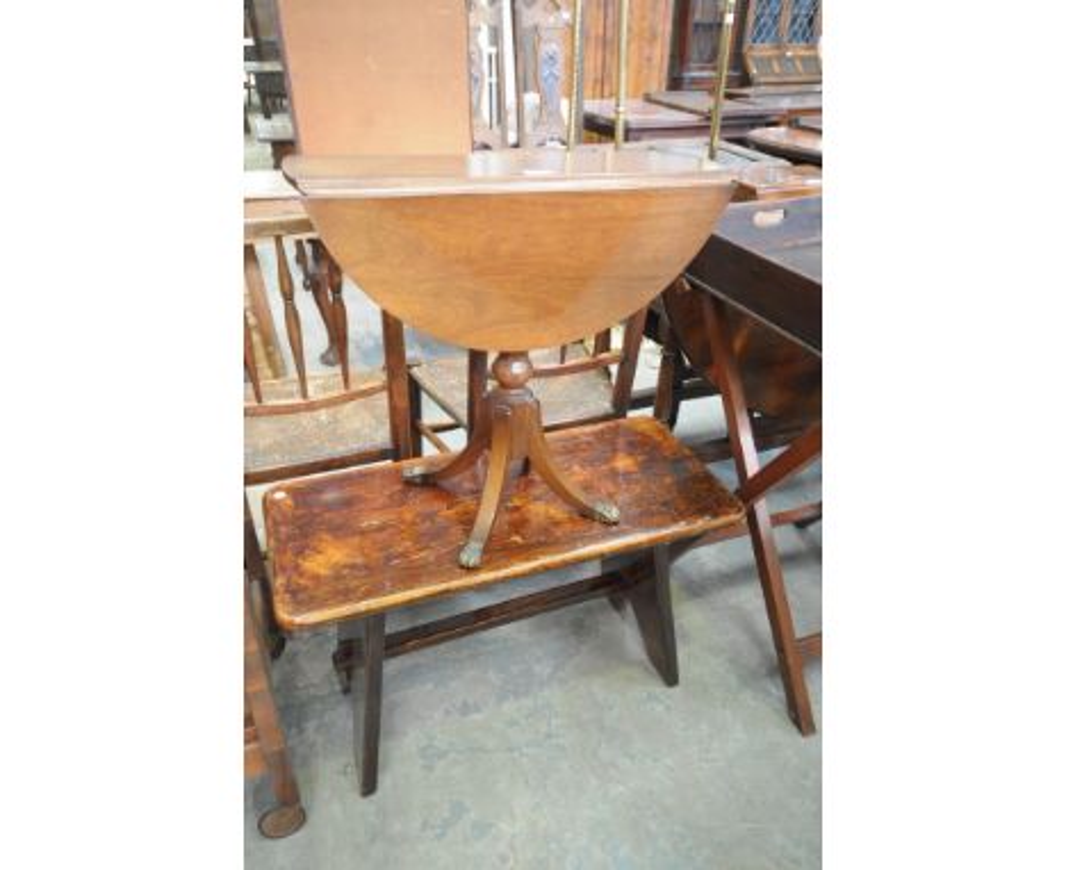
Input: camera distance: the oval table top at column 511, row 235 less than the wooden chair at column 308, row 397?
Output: Yes
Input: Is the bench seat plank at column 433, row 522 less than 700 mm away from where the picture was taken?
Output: No
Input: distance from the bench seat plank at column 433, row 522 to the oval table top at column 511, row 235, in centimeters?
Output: 56.8
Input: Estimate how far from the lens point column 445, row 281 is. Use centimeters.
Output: 131.1
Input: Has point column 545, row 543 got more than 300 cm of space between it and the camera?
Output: No
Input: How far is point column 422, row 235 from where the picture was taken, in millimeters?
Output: 1258
